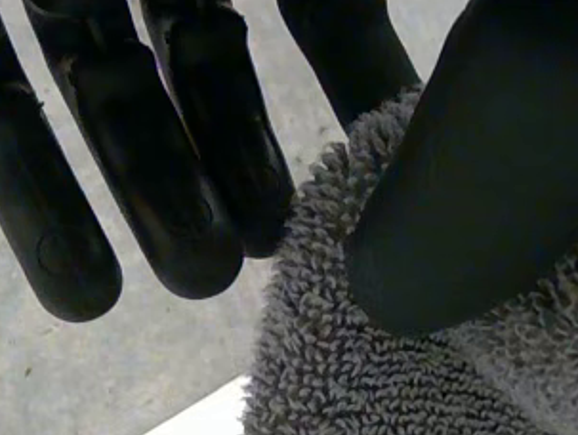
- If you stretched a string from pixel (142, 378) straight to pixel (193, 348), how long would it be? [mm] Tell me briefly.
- Roughly 54 mm.
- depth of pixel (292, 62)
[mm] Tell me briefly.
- Close to 731 mm.
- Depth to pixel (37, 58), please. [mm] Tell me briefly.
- About 642 mm from the camera.
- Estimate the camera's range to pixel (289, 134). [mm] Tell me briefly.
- 727 mm.
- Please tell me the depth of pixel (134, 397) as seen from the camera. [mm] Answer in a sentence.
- Pixel (134, 397) sits about 656 mm away.
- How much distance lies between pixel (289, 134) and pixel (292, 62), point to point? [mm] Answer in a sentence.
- I get 69 mm.
